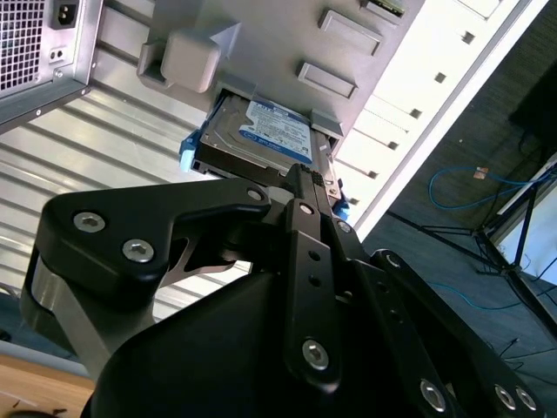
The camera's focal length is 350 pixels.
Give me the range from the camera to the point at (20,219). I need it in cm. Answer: 44.7 cm.
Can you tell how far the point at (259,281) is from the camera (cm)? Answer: 8.7 cm.
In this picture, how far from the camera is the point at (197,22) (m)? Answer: 0.314 m.
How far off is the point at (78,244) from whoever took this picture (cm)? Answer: 6.9 cm.
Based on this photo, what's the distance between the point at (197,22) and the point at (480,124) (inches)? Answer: 46.7 in.
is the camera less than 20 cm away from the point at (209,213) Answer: Yes.
